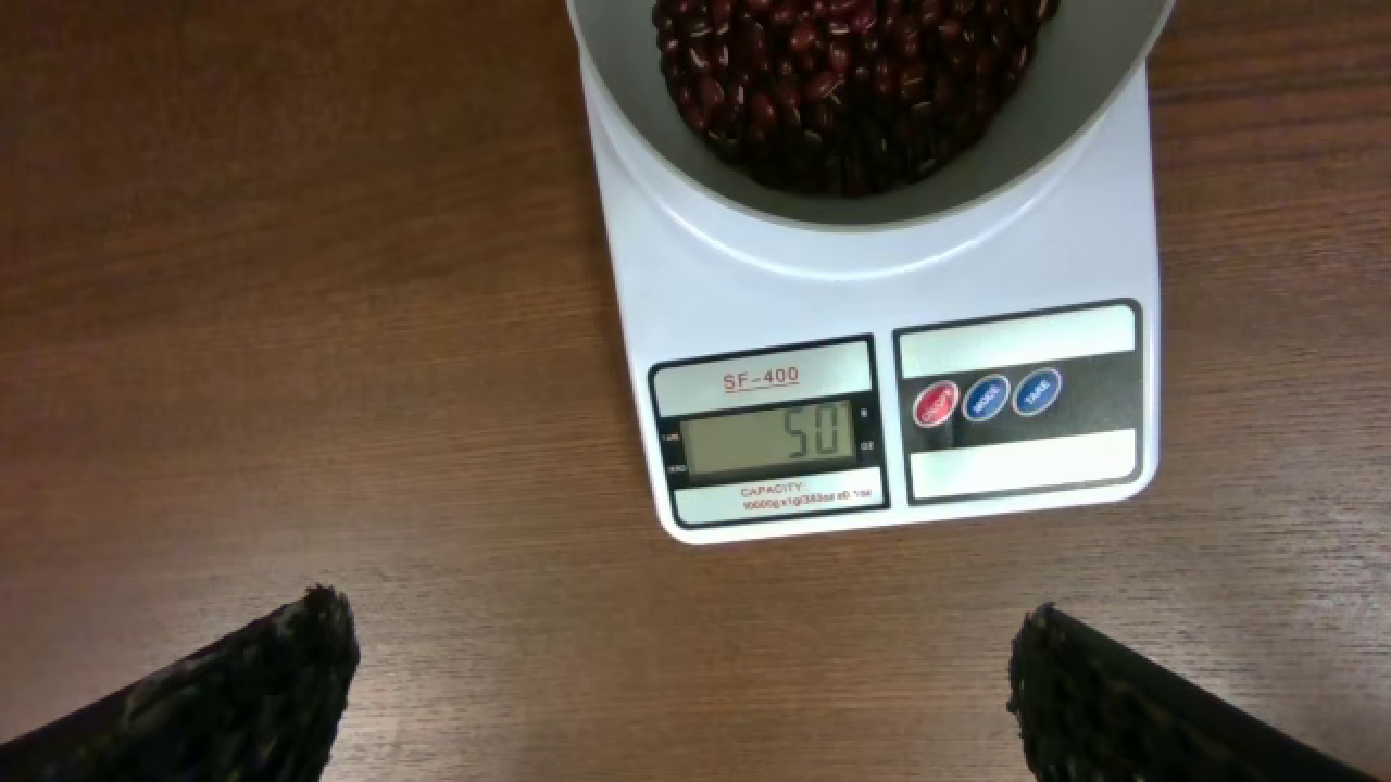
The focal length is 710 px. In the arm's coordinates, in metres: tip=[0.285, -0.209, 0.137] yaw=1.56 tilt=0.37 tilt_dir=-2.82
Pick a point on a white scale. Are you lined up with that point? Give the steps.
White scale: pixel (896, 379)
Where the gripper would land: (743, 456)
Gap right in the picture: about 0.045 m
Gap up in the picture: about 0.024 m
Picture right, in the arm's axes = (cos(yaw), sin(yaw)) = (cos(1.56), sin(1.56)) = (0.011, 1.000)
Picture up, in the arm's axes = (-sin(yaw), cos(yaw)) = (-1.000, 0.011)
Move = gap right * picture right + gap up * picture up = 0.045 * (0.011, 1.000) + 0.024 * (-1.000, 0.011) = (-0.024, 0.045) m
Goal = tip + move = (0.285, -0.209) + (-0.024, 0.045) = (0.261, -0.164) m
Distance to move = sqrt((-0.024)^2 + 0.045^2) = 0.051 m
Lined up (within 0.02 m)? 0.051 >= 0.02, so no
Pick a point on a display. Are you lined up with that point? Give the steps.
Display: pixel (790, 435)
Where the gripper would land: (743, 456)
Gap right in the picture: about 0.014 m
Gap up in the picture: about 0.006 m
Picture right, in the arm's axes = (cos(yaw), sin(yaw)) = (cos(1.56), sin(1.56)) = (0.011, 1.000)
Picture up, in the arm's axes = (-sin(yaw), cos(yaw)) = (-1.000, 0.011)
Move = gap right * picture right + gap up * picture up = 0.014 * (0.011, 1.000) + 0.006 * (-1.000, 0.011) = (-0.006, 0.014) m
Goal = tip + move = (0.285, -0.209) + (-0.006, 0.014) = (0.279, -0.195) m
Distance to move = sqrt((-0.006)^2 + 0.014^2) = 0.015 m
Lined up (within 0.02 m)? 0.015 < 0.02, so yes
